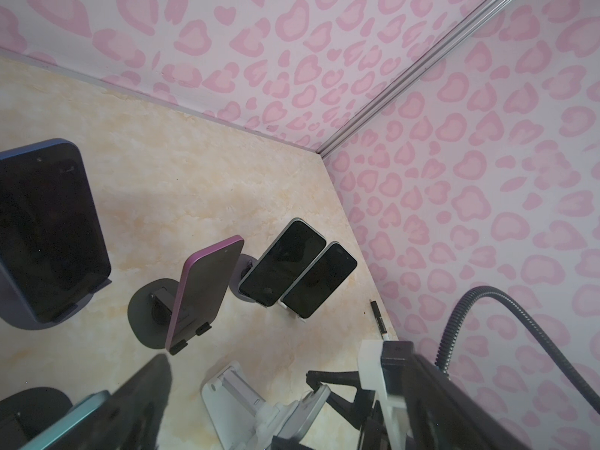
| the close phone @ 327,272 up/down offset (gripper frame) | 19.3 centimetres down |
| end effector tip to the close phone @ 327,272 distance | 37.7 centimetres |
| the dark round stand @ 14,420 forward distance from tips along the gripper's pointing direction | 6.3 centimetres |
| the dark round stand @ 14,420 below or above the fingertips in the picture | below |
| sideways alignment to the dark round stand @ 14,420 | 23.0 centimetres to the left |
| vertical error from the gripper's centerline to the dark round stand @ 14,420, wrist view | 14.9 centimetres down |
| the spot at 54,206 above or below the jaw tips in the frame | above |
